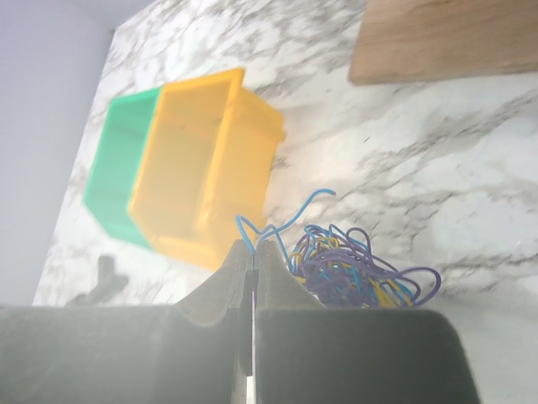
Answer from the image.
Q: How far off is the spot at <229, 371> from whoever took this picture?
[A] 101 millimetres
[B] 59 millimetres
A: [B]
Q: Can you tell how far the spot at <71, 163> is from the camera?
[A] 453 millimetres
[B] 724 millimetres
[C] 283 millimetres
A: [B]
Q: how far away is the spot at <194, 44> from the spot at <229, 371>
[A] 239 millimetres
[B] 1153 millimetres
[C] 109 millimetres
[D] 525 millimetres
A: [D]
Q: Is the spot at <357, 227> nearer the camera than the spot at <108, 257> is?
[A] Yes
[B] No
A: [A]
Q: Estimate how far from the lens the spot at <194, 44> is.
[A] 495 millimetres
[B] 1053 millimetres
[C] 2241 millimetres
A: [A]
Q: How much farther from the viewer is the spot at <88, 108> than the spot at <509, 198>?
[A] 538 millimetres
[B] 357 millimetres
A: [A]
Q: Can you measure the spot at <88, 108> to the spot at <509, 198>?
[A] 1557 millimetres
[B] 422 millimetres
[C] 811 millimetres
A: [C]
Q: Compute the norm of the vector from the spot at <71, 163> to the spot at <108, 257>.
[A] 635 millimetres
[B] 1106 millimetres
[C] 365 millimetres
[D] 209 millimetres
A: [C]
